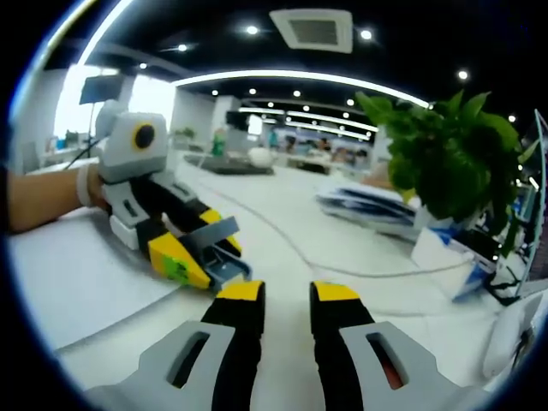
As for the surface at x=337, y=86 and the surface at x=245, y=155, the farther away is the surface at x=337, y=86.
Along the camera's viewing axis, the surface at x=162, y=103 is 3667 mm out.
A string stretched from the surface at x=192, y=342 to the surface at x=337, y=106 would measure 5807 mm.
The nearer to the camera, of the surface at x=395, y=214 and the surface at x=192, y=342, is the surface at x=192, y=342.
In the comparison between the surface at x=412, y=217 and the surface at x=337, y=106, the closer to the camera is the surface at x=412, y=217.
